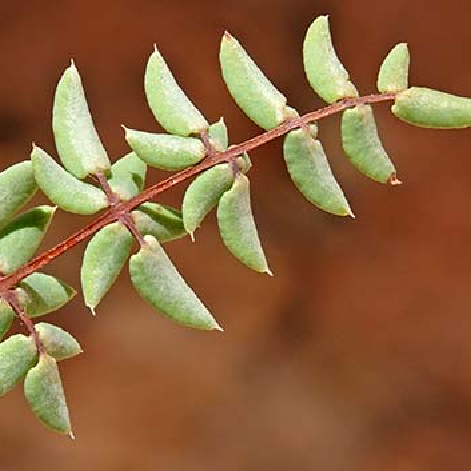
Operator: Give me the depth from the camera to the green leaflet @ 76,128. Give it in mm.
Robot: about 171 millimeters
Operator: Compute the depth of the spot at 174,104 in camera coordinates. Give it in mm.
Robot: about 170 millimeters
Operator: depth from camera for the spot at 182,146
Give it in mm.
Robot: about 165 millimeters
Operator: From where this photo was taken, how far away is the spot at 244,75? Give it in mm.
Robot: about 170 millimeters
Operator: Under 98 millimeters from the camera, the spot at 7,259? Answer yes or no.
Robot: no
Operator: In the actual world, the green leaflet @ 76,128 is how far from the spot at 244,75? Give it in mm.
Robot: about 16 millimeters
